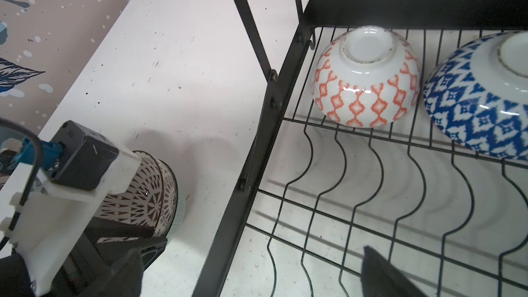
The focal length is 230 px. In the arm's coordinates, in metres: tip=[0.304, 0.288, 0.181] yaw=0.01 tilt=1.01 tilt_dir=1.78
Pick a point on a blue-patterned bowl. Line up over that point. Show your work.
Blue-patterned bowl: at (502, 94)
Going straight down, the gripper lands at: (300, 265)
Gap right in the image ≈ 0.178 m
Gap up in the image ≈ 0.111 m
Image right, in the arm's axes = (cos(yaw), sin(yaw)) = (cos(0.01), sin(0.01)) = (1.000, 0.010)
Image up, in the arm's axes = (-sin(yaw), cos(yaw)) = (-0.010, 1.000)
Move = gap right · image right + gap up · image up = 0.178 · (1.000, 0.010) + 0.111 · (-0.010, 1.000) = (0.177, 0.113) m
New position = tip + move = (0.304, 0.288) + (0.177, 0.113) = (0.481, 0.401) m
Length of the move = √(0.177² + 0.113²) = 0.210 m
Already lined up (within 0.02 m)? 0.210 ≥ 0.02, so no
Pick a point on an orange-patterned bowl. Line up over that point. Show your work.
Orange-patterned bowl: at (365, 77)
Going straight down, the gripper lands at: (300, 265)
Gap right in the image ≈ 0.086 m
Gap up in the image ≈ 0.150 m
Image right, in the arm's axes = (cos(yaw), sin(yaw)) = (cos(0.01), sin(0.01)) = (1.000, 0.010)
Image up, in the arm's axes = (-sin(yaw), cos(yaw)) = (-0.010, 1.000)
Move = gap right · image right + gap up · image up = 0.086 · (1.000, 0.010) + 0.150 · (-0.010, 1.000) = (0.084, 0.151) m
New position = tip + move = (0.304, 0.288) + (0.084, 0.151) = (0.388, 0.439) m
Length of the move = √(0.084² + 0.151²) = 0.173 m
Already lined up (within 0.02 m)? 0.173 ≥ 0.02, so no
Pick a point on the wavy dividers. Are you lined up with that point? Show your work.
Wavy dividers: at (397, 219)
Going straight down, the gripper lands at: (300, 265)
Gap right in the image ≈ 0.093 m
Gap up in the image ≈ 0.035 m
Image right, in the arm's axes = (cos(yaw), sin(yaw)) = (cos(0.01), sin(0.01)) = (1.000, 0.010)
Image up, in the arm's axes = (-sin(yaw), cos(yaw)) = (-0.010, 1.000)
Move = gap right · image right + gap up · image up = 0.093 · (1.000, 0.010) + 0.035 · (-0.010, 1.000) = (0.093, 0.036) m
New position = tip + move = (0.304, 0.288) + (0.093, 0.036) = (0.397, 0.324) m
Length of the move = √(0.093² + 0.036²) = 0.100 m
Lined up (within 0.02 m)? 0.100 ≥ 0.02, so no
